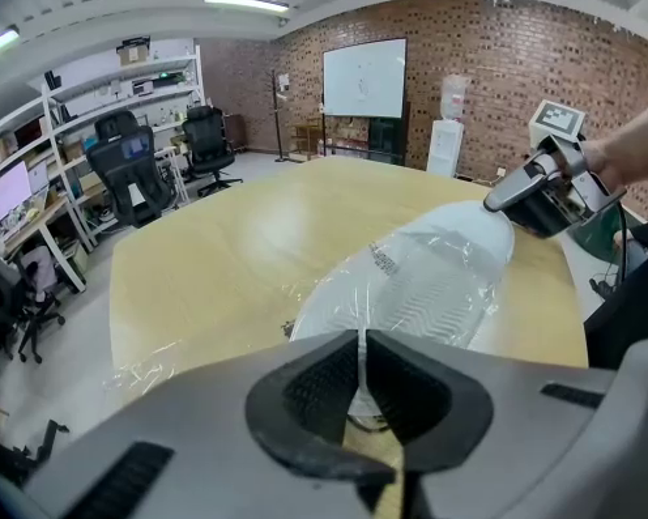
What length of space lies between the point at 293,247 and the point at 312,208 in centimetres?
9.7

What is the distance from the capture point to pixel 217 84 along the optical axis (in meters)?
4.183

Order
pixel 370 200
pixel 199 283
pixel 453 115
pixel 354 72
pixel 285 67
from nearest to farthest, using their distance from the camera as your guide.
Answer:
pixel 199 283, pixel 370 200, pixel 453 115, pixel 354 72, pixel 285 67

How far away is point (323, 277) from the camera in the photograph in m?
0.186

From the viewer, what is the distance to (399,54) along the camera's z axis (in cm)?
127.3

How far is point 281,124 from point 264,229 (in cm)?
422.3

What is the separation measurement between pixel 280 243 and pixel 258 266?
4.1 centimetres

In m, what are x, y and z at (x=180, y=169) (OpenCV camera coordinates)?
(-1.838, -1.059, 2.120)

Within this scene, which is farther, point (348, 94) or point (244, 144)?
point (244, 144)

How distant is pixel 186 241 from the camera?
26.0 cm

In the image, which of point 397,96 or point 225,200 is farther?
point 397,96

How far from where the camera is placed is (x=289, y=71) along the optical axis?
8.686 feet

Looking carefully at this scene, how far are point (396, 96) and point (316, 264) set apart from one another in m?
2.321

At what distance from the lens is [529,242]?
7.11 inches

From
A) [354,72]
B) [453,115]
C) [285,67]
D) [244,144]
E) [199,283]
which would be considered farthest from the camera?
[244,144]

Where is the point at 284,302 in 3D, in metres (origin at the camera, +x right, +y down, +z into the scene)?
(-0.034, 0.037, 0.169)

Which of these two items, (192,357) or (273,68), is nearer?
(192,357)

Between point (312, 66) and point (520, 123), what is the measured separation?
3.108m

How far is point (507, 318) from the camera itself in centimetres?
12.5

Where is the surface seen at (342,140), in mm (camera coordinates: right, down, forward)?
(217, -1623, 2402)

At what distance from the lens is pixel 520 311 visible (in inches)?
4.81

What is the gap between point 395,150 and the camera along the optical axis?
1.991m

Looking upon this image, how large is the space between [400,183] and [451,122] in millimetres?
2058
